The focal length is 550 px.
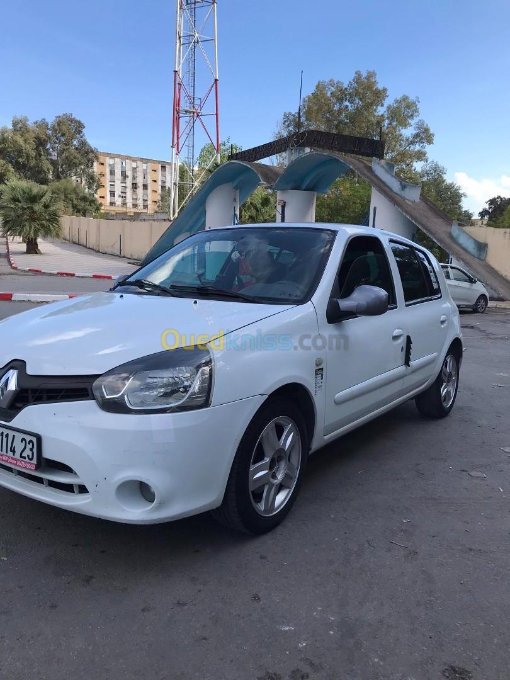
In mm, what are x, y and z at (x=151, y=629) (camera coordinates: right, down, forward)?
(-402, 1123, 2127)

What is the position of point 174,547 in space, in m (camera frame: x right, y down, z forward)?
(-0.40, 1.03, 2.72)

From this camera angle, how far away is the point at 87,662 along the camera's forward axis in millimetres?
1945

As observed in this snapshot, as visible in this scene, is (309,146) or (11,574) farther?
(309,146)

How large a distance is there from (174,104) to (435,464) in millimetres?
36475

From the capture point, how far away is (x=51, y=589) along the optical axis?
2.35 metres

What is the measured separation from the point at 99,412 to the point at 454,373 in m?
3.75

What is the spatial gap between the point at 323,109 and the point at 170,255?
45192 mm

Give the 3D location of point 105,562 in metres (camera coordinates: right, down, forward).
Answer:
(-0.70, 1.04, 2.57)

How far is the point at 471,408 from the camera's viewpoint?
5.43 meters

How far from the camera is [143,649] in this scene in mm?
2018

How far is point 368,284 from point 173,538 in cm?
203

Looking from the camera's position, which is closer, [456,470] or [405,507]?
[405,507]

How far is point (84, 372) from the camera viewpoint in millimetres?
2342

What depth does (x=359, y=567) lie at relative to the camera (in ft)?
8.56

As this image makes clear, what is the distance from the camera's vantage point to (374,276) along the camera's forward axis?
12.4 feet

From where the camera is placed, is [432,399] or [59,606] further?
[432,399]

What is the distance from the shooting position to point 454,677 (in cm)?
195

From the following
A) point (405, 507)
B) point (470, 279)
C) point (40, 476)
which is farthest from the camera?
point (470, 279)

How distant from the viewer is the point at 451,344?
4.89 meters

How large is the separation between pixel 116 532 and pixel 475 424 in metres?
3.42

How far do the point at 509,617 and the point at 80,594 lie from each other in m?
1.80

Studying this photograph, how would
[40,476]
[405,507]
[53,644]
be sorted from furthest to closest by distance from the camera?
[405,507], [40,476], [53,644]
